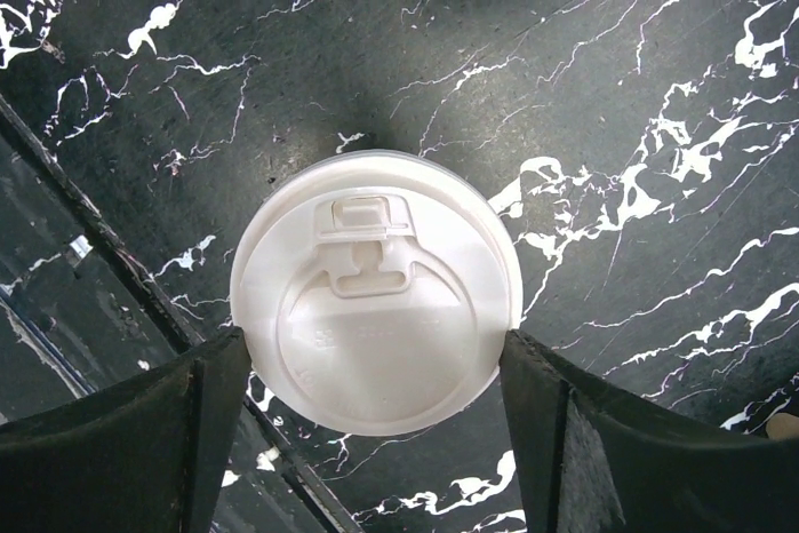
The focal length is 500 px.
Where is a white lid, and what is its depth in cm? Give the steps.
Pixel: (375, 285)
Edge pixels: (323, 161), (431, 423)
Span in pixels = sqrt((431 - 323)**2 + (423 - 161)**2) = 283 px
Real span ~ 8.4 cm
Depth = focal length * real span / span in pixels = 500 * 8.4 / 283 = 14.8 cm
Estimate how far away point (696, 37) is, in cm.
22.9
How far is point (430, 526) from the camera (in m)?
0.326
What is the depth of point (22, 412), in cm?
29.8
